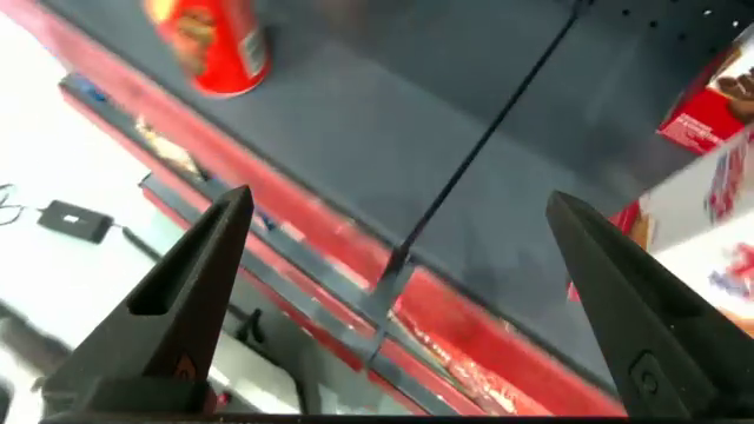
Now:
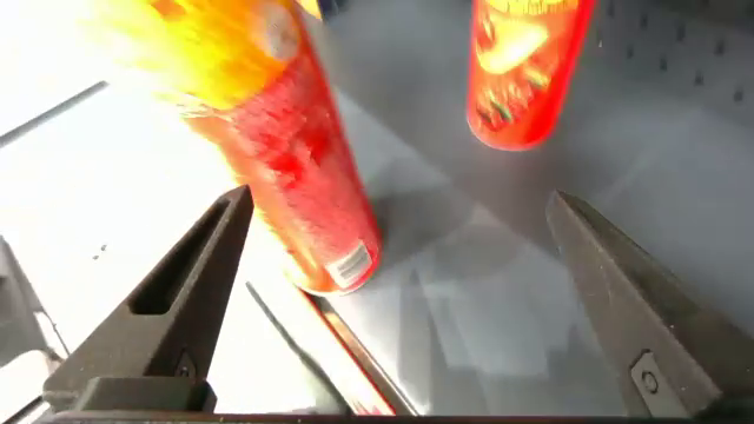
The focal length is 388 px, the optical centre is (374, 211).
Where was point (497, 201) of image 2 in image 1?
[327, 20]
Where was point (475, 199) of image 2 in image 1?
[309, 20]
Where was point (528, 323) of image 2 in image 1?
[355, 97]
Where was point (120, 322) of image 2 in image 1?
on the gripper
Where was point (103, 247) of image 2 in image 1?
out of view
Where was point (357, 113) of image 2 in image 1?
out of view
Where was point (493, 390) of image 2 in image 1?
[332, 141]
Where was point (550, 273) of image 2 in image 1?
[370, 64]
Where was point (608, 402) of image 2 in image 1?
[410, 133]
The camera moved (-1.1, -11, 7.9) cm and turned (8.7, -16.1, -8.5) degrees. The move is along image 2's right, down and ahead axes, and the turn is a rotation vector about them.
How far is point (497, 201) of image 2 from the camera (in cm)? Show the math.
Same point in image 1: (327, 20)
Lens distortion: small
With the camera's turn undone = (327, 20) rotated by (-8.7, 16.1, 8.5) degrees = (460, 90)
Shift in y = 90 - 201 = -111 px
Pixels from centre = 90 - 211 = -121 px
Depth = (focal length * move down - pixels from centre * move ahead) / shift = (388 * (-11) - (-121) * 7.9) / (-111) = (-4268 - (-955.9)) / (-111) = -3312.1 / (-111) = 29.8 cm
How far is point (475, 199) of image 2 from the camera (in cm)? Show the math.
Same point in image 1: (309, 20)
Lens distortion: small
With the camera's turn undone = (309, 20) rotated by (-8.7, 16.1, 8.5) degrees = (442, 89)
Shift in y = 89 - 199 = -110 px
Pixels from centre = 89 - 211 = -122 px
Depth = (focal length * move down - pixels from centre * move ahead) / shift = (388 * (-11) - (-122) * 7.9) / (-110) = (-4268 - (-963.8)) / (-110) = -3304.2 / (-110) = 30.0 cm
